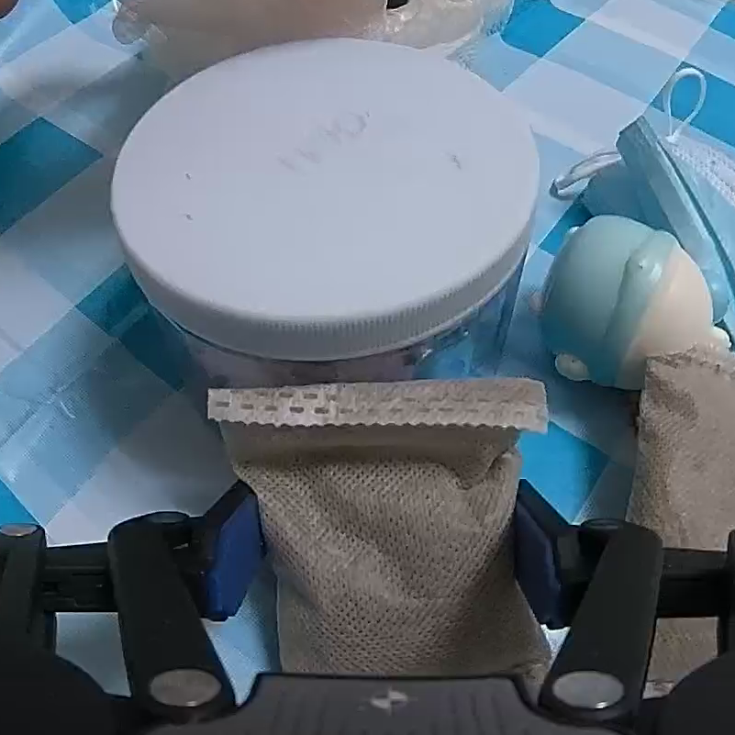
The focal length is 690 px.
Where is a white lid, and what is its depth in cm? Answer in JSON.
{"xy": [325, 193], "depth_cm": 13.8}
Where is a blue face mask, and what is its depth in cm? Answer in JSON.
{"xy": [715, 216], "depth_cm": 19.5}
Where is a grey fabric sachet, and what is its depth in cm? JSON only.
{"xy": [389, 528], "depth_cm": 13.1}
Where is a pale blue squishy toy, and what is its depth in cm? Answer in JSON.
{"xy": [632, 307], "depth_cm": 16.1}
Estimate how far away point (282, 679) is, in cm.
6.3
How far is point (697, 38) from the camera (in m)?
0.320
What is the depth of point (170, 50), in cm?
20.0
